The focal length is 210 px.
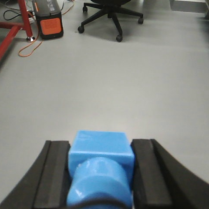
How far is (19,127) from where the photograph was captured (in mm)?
1359

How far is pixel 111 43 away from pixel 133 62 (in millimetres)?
297

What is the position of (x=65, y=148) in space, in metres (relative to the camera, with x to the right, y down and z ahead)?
(-0.021, 0.023, 0.115)

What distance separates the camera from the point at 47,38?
1892 millimetres

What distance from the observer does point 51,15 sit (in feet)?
5.745

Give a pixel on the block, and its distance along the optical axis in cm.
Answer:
(98,150), 10.7 cm

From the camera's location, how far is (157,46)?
75.01 inches

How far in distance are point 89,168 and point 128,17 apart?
7.550 feet

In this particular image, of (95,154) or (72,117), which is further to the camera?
(72,117)

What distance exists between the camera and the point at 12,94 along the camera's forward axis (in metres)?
1.521

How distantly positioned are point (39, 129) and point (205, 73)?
4.299 ft

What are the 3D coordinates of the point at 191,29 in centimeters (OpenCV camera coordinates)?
(83.2, -71.5, 207.9)

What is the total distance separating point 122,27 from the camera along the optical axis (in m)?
2.076

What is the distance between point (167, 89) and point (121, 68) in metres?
0.393

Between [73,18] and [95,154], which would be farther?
[73,18]

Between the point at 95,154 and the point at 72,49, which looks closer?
the point at 95,154

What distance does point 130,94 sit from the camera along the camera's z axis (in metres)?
1.563

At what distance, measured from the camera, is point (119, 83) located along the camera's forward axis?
162.1 centimetres
